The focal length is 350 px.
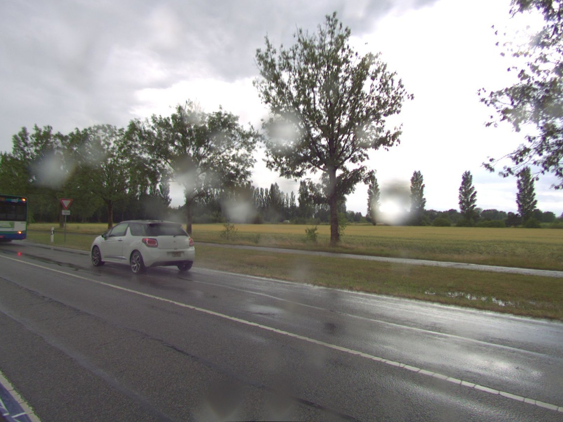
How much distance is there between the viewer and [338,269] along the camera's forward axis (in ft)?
38.2

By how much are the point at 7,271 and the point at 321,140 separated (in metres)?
13.6

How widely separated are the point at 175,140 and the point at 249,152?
6.37 m

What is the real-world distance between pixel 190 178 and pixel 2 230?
498 inches

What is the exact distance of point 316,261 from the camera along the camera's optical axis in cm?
1368

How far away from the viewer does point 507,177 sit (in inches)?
543

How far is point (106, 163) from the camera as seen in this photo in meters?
35.6

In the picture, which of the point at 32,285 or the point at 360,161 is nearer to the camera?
the point at 32,285

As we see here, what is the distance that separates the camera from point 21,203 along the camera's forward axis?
1861cm

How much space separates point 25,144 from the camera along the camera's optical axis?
44780mm

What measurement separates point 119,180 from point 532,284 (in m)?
34.2

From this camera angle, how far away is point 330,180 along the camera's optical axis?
20219mm

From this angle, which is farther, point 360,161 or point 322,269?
point 360,161

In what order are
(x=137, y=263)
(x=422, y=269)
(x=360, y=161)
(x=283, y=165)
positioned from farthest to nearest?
(x=360, y=161) → (x=283, y=165) → (x=422, y=269) → (x=137, y=263)

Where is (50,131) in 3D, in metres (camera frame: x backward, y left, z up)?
(-45.36, 30.60, 10.23)

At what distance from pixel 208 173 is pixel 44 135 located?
2888 centimetres

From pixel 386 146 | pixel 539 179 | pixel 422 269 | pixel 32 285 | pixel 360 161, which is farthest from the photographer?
pixel 360 161

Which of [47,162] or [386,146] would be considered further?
[47,162]

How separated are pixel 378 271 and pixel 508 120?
6.56m

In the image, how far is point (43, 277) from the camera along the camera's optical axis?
8388 millimetres

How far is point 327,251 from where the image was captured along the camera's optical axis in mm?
18592

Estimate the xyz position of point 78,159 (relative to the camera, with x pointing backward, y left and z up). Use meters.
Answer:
(-38.57, 22.76, 5.57)

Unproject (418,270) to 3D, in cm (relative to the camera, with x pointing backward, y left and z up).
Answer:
(-1115, -429, -183)
